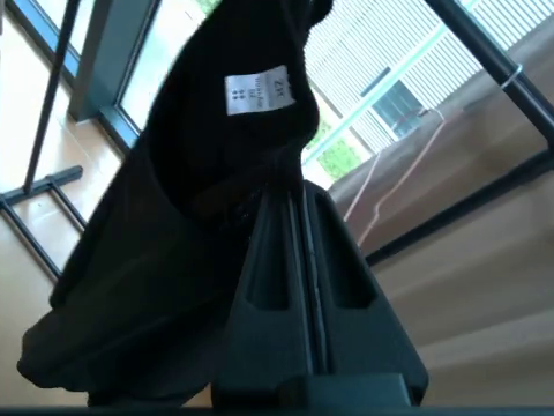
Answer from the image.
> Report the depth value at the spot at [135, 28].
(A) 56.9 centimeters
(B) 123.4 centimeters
B
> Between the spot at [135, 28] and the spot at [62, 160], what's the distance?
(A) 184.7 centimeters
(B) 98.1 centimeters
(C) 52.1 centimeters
C
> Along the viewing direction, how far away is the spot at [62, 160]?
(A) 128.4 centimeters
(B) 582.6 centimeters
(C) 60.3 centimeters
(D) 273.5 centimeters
A
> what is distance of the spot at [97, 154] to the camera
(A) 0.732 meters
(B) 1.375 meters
B
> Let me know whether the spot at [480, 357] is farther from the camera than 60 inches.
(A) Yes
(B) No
B
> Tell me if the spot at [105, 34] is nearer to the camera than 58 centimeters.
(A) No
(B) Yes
A
